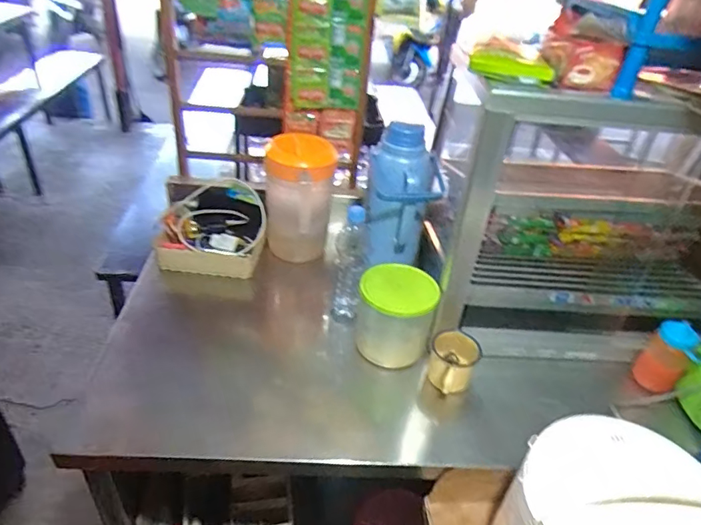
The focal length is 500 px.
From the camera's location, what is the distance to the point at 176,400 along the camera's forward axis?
123.3cm

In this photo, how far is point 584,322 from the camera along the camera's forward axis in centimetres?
96.9

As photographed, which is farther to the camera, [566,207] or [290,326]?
[290,326]

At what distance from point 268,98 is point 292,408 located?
2.723 feet

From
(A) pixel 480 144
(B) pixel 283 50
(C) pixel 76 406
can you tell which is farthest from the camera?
(C) pixel 76 406

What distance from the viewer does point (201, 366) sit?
1.17 meters

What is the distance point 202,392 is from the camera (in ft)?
3.99

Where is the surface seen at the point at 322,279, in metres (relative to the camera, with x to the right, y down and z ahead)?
(-0.066, 0.041, 1.209)

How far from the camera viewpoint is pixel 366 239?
3.234 ft

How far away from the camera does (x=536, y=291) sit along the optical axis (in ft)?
3.20

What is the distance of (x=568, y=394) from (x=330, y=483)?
0.59m

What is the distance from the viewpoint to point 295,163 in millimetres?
1042

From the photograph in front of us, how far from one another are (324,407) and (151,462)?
23.68 inches

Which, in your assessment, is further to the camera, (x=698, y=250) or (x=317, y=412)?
(x=317, y=412)

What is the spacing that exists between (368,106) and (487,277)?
0.52 metres

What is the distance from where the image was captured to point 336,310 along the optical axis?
1052 millimetres

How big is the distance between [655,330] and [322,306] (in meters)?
0.71

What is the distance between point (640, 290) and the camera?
0.99m

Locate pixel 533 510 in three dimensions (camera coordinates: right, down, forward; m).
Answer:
(0.212, 0.287, 0.583)

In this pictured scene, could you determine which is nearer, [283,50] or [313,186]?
[313,186]

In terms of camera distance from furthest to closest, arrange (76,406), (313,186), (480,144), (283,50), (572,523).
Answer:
1. (76,406)
2. (283,50)
3. (313,186)
4. (480,144)
5. (572,523)

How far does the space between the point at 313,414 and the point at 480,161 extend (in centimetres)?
81.4

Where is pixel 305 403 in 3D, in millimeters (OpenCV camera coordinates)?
(-119, 374, 1334)
